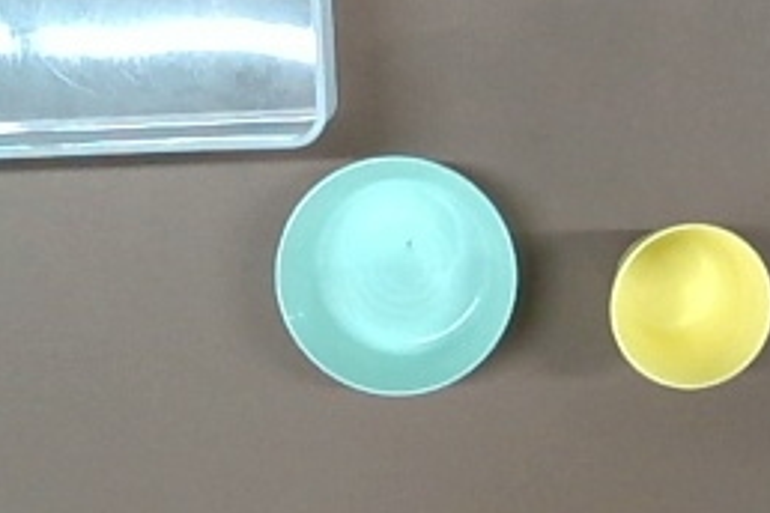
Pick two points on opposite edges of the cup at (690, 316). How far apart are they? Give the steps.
True span ≈ 8.3 cm
Endpoints: (690, 225), (690, 389)
Span in the image = 389 - 225 = 164 px
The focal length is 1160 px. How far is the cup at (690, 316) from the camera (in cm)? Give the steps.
Depth = focal length * true span / span in the image = 1160 * 8.3 / 164 = 58.7 cm
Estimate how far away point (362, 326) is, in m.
0.615
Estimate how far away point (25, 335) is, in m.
0.613
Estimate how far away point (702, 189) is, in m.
0.614
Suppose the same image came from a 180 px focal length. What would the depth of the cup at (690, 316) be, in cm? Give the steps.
Depth = focal length * true span / span in the image = 180 * 8.3 / 164 = 9.1 cm
